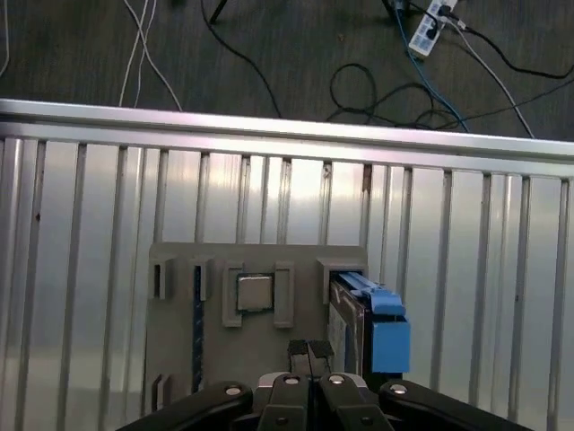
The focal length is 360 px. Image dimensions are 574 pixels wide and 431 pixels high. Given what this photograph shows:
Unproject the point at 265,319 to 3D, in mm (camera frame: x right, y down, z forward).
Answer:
(-18, 94, 336)

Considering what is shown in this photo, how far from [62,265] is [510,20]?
5.007ft

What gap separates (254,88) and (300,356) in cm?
116.5

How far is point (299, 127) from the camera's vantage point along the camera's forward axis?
1.144 feet

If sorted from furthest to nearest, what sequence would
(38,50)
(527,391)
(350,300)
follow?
1. (38,50)
2. (527,391)
3. (350,300)

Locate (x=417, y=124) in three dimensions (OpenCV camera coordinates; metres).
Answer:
(0.450, -0.322, 1.202)

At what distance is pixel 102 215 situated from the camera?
13.59 inches

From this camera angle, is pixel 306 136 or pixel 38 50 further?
pixel 38 50

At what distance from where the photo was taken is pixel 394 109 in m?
1.203

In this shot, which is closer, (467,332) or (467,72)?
(467,332)

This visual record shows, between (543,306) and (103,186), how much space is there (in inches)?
17.79

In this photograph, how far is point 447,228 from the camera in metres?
0.355

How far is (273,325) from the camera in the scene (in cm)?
33.6

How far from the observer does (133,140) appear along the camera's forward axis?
34.6 centimetres

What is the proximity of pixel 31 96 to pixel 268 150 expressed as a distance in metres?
1.235

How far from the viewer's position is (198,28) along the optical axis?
3.927ft

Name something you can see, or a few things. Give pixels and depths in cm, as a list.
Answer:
- disk (381, 333): 18.7 cm
- small grey chip (253, 293): 32.8 cm
- tray (180, 341): 33.5 cm

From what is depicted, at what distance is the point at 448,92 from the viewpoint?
3.968 ft
